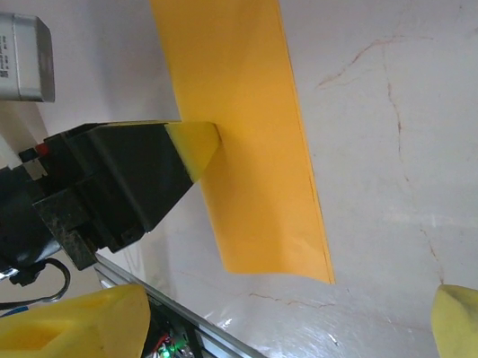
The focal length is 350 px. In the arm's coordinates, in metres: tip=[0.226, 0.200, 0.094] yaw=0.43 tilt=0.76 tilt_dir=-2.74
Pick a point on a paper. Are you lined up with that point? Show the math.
Paper: at (216, 8)
Spot straight below the gripper: (426, 195)
Error right in the image ≈ -0.134 m
Error up in the image ≈ 0.072 m
Image right, in the arm's axes = (cos(yaw), sin(yaw)) = (cos(0.43), sin(0.43)) = (0.909, 0.417)
Image up, in the arm's axes = (-sin(yaw), cos(yaw)) = (-0.417, 0.909)
Move = error right × image right + error up × image up = -0.134 × (0.909, 0.417) + 0.072 × (-0.417, 0.909) = (-0.152, 0.010) m
Target = tip + move = (0.226, 0.200) + (-0.152, 0.010) = (0.074, 0.210) m
Distance to move = √((-0.152)² + 0.010²) = 0.152 m
Lined up (within 0.02 m)? 0.152 ≥ 0.02, so no
